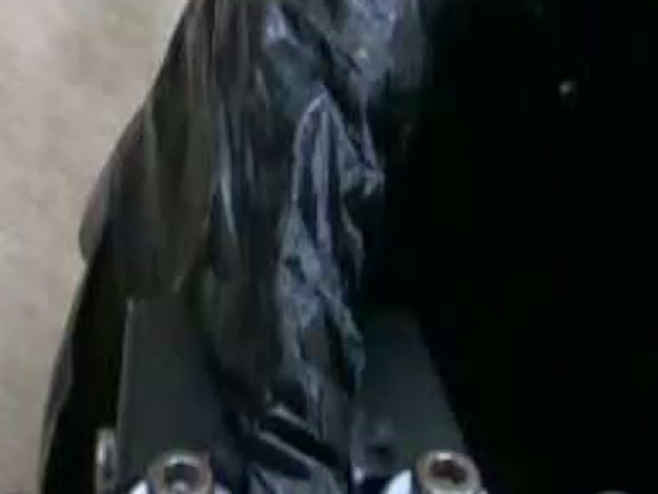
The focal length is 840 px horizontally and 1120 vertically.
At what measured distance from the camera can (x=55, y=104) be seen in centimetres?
51.7

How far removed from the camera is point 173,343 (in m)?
0.110

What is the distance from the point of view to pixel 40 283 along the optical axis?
0.452 m

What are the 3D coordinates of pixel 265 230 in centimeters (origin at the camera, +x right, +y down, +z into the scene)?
(-0.8, -0.2, 10.8)

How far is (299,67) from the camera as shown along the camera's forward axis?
114 mm

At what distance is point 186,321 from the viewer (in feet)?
0.367

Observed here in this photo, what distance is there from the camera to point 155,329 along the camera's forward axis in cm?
11.1

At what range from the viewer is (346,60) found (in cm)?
11.4

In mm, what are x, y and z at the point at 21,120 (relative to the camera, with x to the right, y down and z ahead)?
(-190, -59, 496)

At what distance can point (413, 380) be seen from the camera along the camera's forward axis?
0.375ft

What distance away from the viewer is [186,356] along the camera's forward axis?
0.108m

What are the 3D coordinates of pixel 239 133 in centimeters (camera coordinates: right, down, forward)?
(-1.2, -1.1, 11.2)
